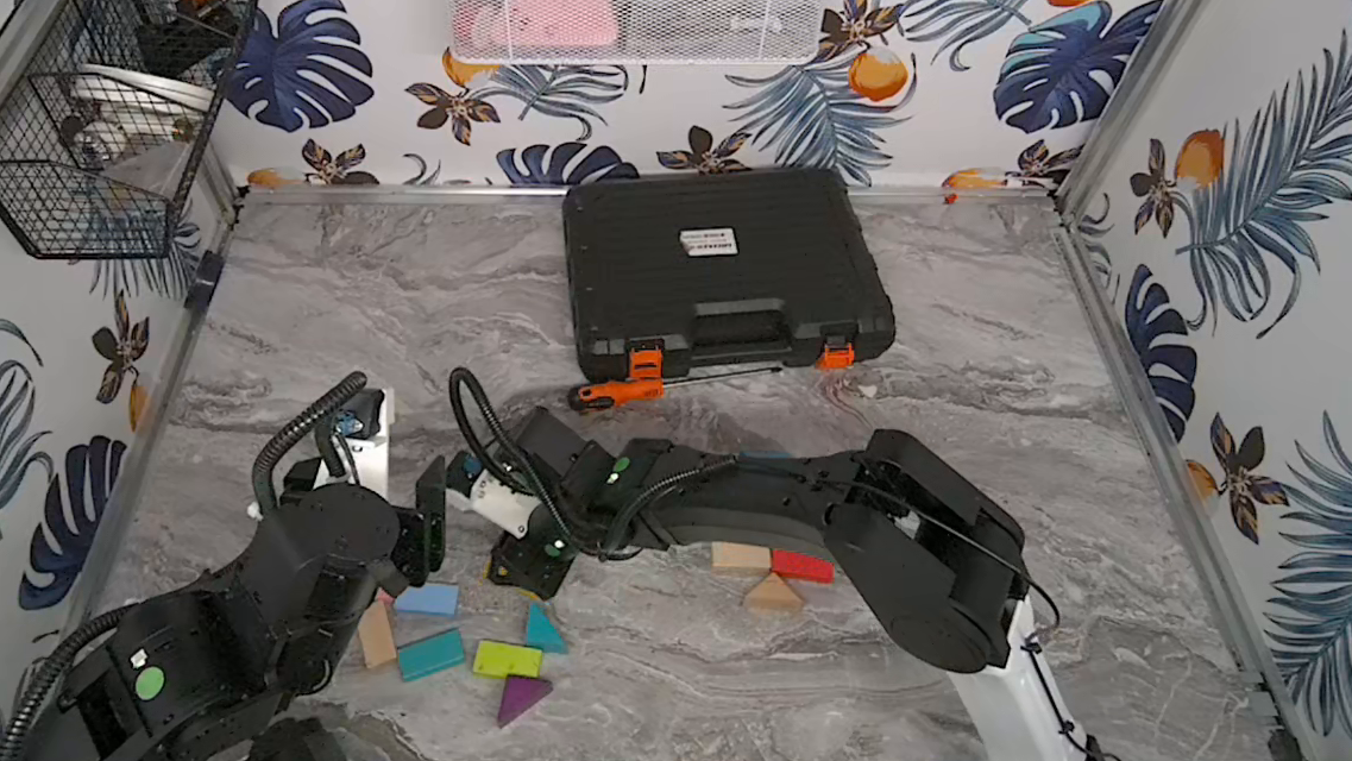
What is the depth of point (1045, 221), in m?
1.23
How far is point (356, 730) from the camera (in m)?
0.81
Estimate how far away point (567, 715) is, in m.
0.82
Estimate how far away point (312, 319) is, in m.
1.12
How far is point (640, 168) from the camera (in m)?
1.27
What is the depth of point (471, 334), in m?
1.09
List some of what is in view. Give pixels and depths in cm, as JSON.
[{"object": "natural wood triangle block", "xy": [766, 596], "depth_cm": 88.1}, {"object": "teal rectangular block", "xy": [433, 654], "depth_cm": 84.7}, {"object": "black wire basket", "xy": [80, 132], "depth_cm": 85.2}, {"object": "purple triangle block", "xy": [520, 693], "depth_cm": 81.6}, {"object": "black plastic tool case", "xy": [678, 269], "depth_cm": 108.5}, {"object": "black corner bracket", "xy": [213, 262], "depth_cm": 116.3}]
